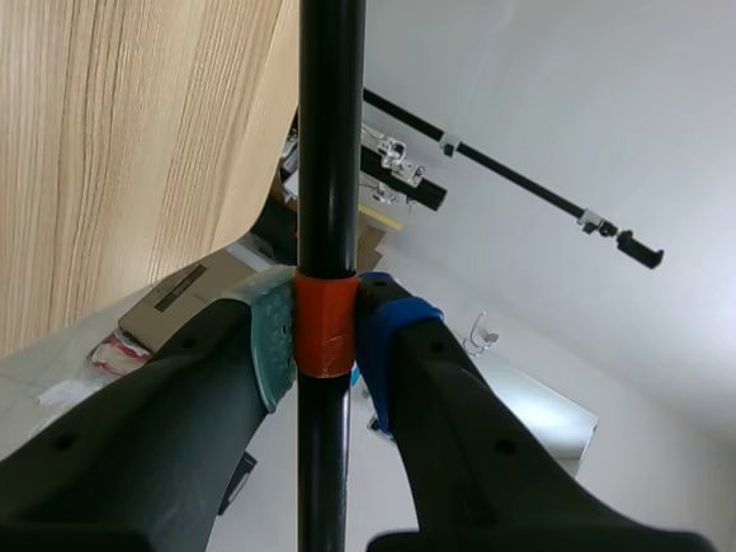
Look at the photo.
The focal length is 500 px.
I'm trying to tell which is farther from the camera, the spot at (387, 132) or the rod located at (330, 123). The spot at (387, 132).
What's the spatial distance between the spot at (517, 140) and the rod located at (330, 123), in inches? Roughly 59.9 inches.
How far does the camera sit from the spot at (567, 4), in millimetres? Roughly 1096 millimetres.
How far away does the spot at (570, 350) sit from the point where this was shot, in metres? Roughly 2.344 metres.
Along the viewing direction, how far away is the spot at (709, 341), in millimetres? Roughly 1734 millimetres.
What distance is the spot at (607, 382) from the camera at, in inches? Roughly 91.5 inches.
